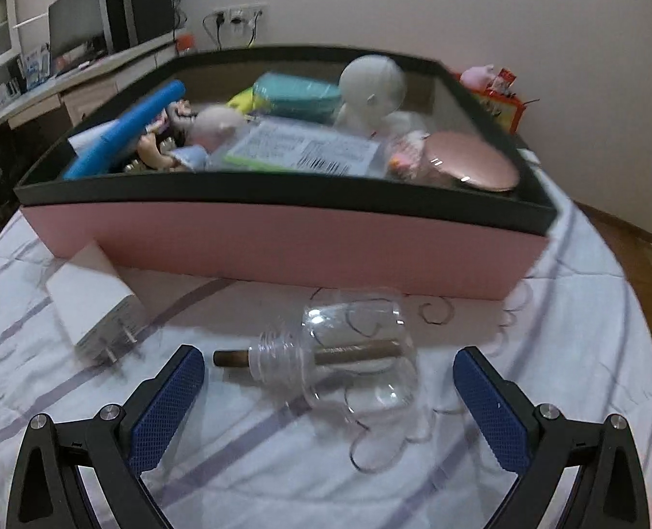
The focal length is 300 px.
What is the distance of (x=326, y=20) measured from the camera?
88.2 cm

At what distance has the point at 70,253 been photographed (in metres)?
0.131

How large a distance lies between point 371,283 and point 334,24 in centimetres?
122.1

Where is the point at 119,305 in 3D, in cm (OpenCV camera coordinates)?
(-8.6, 1.7, 10.2)

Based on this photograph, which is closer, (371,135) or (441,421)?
(441,421)

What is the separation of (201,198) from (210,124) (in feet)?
0.275

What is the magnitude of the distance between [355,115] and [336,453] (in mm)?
180

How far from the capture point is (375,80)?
15.1 centimetres

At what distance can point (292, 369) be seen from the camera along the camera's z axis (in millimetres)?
94

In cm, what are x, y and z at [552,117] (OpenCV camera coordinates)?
(109.1, -71.1, 99.6)

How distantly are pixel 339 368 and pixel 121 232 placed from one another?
0.113m

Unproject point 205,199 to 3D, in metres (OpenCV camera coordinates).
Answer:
(-0.043, -0.023, 0.098)

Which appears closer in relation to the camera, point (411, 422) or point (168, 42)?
point (411, 422)

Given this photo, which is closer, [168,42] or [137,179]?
[137,179]

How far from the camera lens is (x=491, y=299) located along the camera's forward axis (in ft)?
0.421

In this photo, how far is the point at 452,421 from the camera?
95 millimetres

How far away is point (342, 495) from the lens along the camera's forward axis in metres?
0.079

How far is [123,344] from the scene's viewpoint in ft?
0.357

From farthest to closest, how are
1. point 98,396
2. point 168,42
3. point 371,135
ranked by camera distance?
1. point 168,42
2. point 371,135
3. point 98,396

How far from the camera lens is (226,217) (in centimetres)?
10.4

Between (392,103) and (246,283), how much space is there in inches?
5.45

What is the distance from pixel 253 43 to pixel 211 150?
1206 mm

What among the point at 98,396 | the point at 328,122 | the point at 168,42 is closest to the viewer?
the point at 98,396
